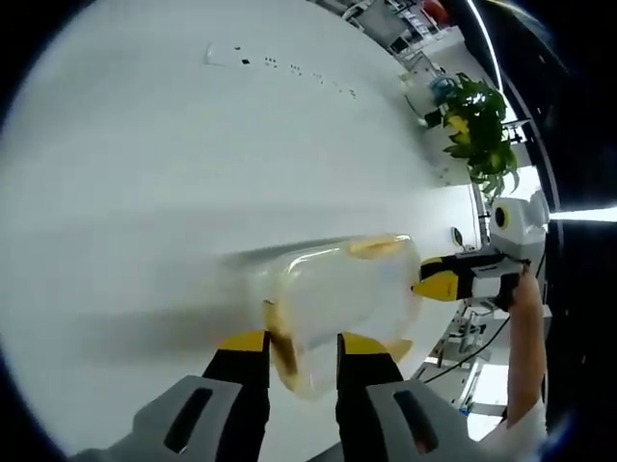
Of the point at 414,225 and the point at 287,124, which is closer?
the point at 287,124

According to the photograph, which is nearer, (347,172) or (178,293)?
(178,293)

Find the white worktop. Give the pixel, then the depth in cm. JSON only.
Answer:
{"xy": [174, 163], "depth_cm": 13.1}

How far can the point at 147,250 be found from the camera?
0.116 metres

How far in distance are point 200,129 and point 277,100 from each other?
0.100 meters

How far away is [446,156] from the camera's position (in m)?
0.455

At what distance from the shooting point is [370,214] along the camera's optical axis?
10.29 inches

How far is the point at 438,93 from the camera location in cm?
42.2

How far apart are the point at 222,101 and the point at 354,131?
0.628 ft

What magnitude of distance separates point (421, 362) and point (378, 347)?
16.39 inches

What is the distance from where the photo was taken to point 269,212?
0.178 m

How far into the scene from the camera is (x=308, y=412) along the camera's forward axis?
0.574ft

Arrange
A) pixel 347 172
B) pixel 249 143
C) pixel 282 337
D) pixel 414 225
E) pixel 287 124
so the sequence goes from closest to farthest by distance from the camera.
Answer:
pixel 282 337, pixel 249 143, pixel 287 124, pixel 347 172, pixel 414 225

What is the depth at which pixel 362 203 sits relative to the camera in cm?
25.3

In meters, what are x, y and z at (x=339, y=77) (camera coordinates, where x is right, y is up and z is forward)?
(0.060, 0.285, 0.274)

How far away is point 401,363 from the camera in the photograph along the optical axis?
0.290 meters

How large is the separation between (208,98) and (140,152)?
85 mm

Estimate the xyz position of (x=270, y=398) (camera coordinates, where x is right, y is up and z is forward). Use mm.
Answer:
(-35, -159, 154)
